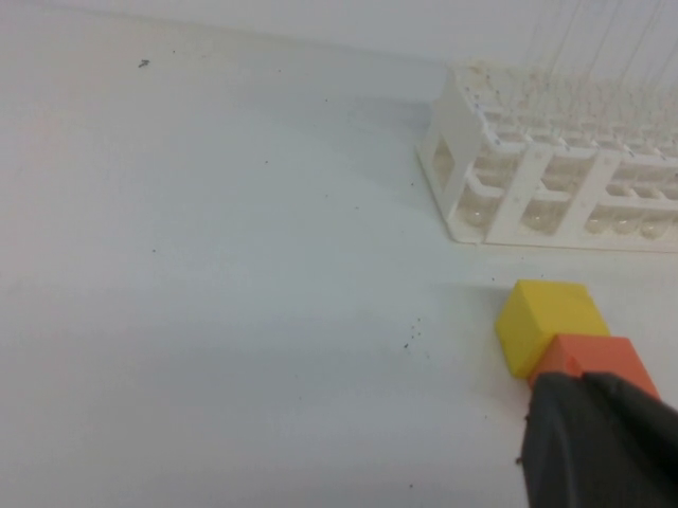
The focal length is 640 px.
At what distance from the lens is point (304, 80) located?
1.725 ft

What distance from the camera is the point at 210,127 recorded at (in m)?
0.45

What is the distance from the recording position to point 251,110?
1.556 ft

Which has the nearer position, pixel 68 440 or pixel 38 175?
pixel 68 440

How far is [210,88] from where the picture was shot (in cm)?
49.2

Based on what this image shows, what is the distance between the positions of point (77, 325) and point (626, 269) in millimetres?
304

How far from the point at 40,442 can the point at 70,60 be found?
13.43 inches

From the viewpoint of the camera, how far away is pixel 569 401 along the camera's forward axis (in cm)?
9.8

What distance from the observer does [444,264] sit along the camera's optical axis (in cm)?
36.3

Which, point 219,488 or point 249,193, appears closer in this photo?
point 219,488

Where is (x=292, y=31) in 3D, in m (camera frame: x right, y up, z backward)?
(-0.035, 0.209, -0.583)

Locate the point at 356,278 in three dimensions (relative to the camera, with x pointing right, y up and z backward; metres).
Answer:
(0.013, -0.009, -0.342)

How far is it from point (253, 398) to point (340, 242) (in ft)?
0.40

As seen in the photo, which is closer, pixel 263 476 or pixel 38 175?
pixel 263 476

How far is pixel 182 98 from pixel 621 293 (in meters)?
0.32

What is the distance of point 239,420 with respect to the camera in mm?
263

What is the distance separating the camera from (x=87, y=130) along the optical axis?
41.8cm

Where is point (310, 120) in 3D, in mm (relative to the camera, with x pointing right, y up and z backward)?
(-16, 106, -476)

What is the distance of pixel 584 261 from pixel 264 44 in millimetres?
340

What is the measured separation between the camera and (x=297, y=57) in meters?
0.56

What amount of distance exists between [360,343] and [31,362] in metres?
0.14
